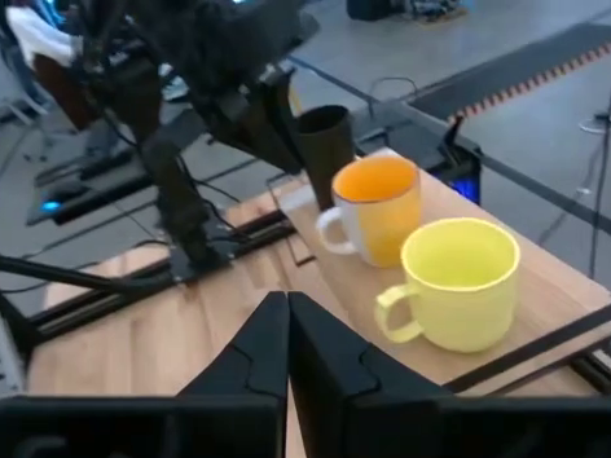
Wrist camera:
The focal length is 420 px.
Input: 6 cm wide hole, the yellow-green mug at (460, 251) pass or not
A) No
B) Yes
Output: A)
